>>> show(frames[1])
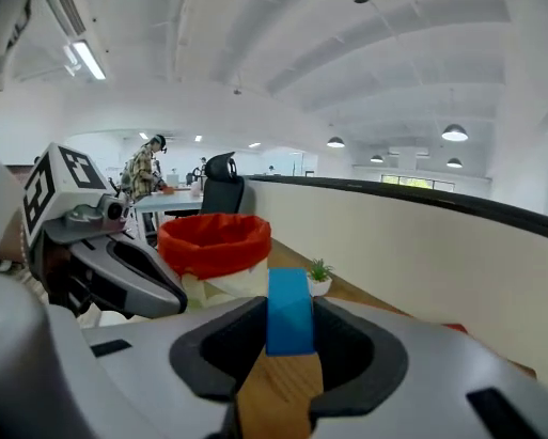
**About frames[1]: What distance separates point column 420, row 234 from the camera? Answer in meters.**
0.26 m

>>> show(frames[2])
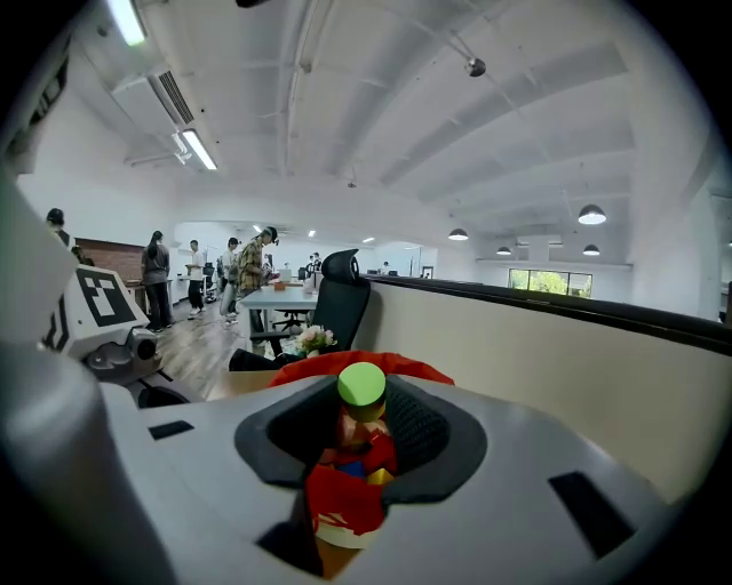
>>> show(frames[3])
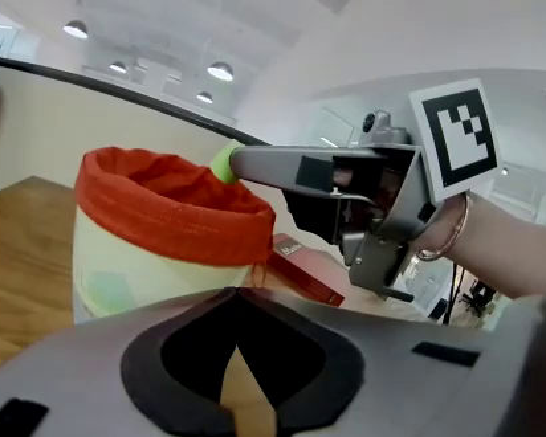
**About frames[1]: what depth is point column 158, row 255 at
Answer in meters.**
0.16 m

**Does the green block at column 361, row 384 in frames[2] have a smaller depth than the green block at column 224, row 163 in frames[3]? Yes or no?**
Yes

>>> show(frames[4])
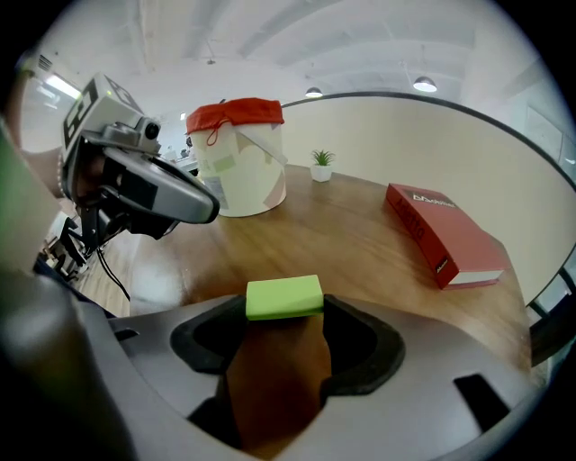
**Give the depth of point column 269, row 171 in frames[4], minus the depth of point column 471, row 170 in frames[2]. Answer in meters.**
-2.82 m

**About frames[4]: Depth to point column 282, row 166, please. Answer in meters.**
0.25 m

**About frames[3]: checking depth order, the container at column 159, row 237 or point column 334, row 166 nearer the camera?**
The container at column 159, row 237

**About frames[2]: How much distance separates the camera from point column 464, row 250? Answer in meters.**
5.33 m

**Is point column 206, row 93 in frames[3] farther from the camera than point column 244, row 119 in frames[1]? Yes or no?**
Yes

